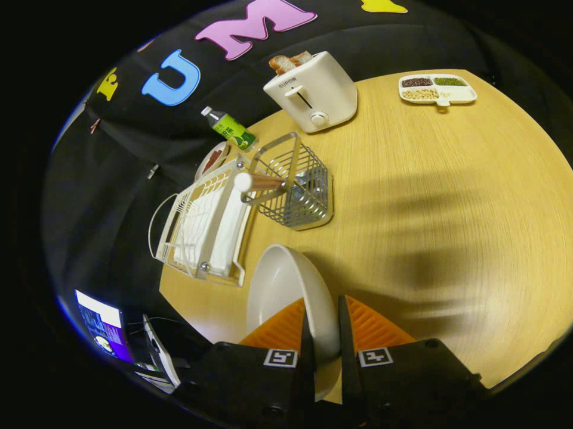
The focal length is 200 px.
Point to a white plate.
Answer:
(290, 286)

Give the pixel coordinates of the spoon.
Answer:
(259,182)

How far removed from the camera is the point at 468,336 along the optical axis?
0.076m

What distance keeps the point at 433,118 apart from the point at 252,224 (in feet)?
1.272

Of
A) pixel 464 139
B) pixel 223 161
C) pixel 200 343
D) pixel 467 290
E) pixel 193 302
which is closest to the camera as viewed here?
pixel 467 290

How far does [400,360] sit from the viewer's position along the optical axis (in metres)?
0.045

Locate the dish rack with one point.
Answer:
[204, 229]

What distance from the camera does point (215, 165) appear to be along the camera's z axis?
0.656 m

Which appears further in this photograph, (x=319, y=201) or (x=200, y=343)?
(x=200, y=343)

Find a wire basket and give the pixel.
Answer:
[293,185]

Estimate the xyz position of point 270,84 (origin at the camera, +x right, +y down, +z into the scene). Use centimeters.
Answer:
(-4.7, -26.7, 27.9)

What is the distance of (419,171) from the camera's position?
0.643 feet

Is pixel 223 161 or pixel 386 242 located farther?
pixel 223 161

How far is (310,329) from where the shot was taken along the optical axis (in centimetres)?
8.9

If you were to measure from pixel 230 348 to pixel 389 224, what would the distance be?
0.197 meters

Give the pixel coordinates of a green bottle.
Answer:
(230,128)

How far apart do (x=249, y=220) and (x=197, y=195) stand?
0.390 meters

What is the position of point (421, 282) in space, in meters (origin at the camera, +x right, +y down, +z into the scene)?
(0.122, 0.073, 0.139)

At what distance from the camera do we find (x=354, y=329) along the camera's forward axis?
0.084 metres

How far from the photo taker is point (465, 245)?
123mm

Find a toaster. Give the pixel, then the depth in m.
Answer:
[312,90], 0.270 m

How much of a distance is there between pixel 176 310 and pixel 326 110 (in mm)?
701

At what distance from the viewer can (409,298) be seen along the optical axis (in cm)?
13.9
